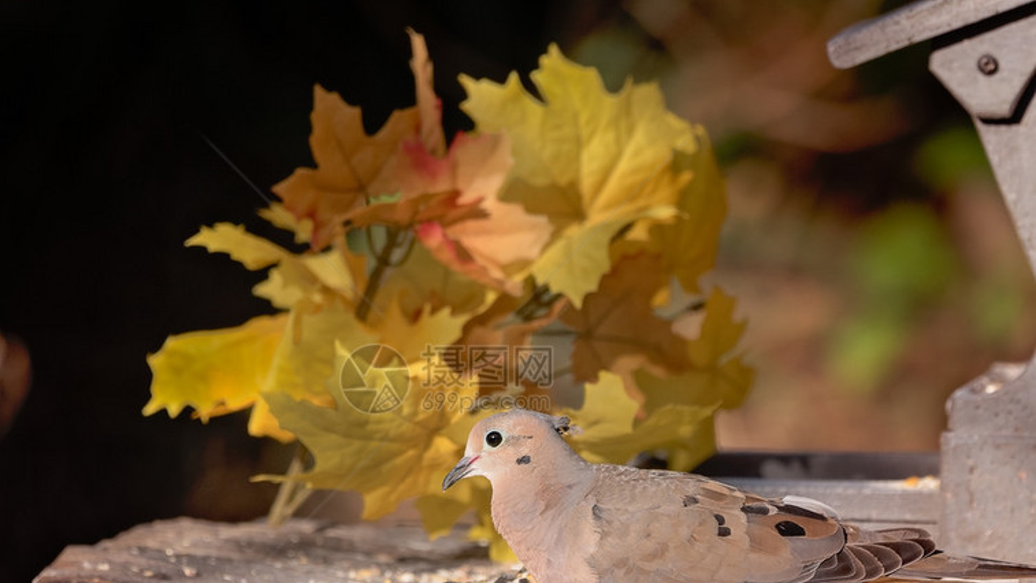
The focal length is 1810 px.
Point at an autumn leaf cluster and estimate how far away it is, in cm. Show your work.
Position in the image: (474, 288)
Edges: (153, 382), (720, 218)
Apparent size = √((720 - 153)² + (382 - 218)²) = 590 px
Actual size ≈ 28.0 cm
Distance from the camera = focal length · actual size / apparent size = 1810 · 28.0 / 590 = 85.9 cm
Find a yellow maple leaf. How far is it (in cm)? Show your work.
Position in the image: (583, 160)
Edges: (539, 62), (611, 262)
Apparent size = √((611 - 539)² + (262 - 62)²) = 213 px
Actual size ≈ 10.2 cm
Distance from the camera = focal length · actual size / apparent size = 1810 · 10.2 / 213 = 86.7 cm
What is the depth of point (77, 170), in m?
1.121
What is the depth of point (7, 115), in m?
1.088
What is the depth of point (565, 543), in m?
0.702
